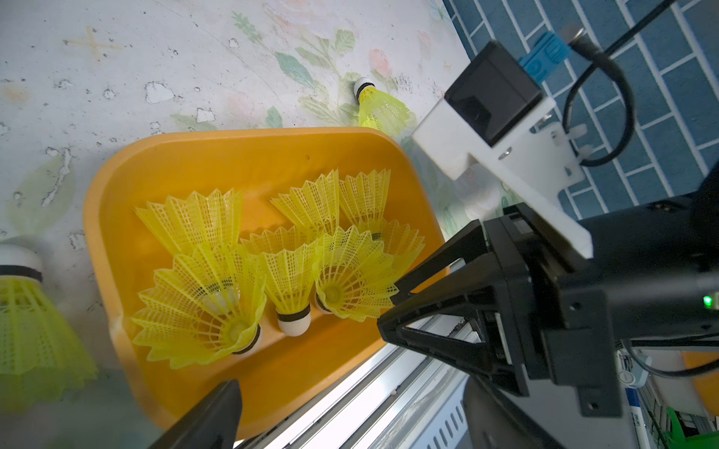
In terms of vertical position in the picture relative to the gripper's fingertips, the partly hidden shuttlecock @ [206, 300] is further up.
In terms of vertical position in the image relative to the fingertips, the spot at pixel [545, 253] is further up.
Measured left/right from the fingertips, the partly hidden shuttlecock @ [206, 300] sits 0.094 meters left.
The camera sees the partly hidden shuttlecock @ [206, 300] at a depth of 0.164 meters.
